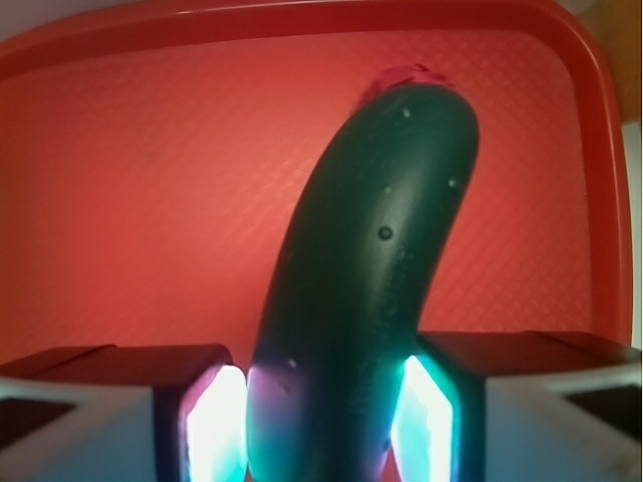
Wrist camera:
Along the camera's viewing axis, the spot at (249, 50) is 7 inches out.
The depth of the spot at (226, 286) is 7 inches.
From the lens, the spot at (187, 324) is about 8 inches away.
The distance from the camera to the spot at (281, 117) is 7 inches.
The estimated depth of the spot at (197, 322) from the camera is 8 inches.
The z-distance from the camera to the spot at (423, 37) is 7 inches.
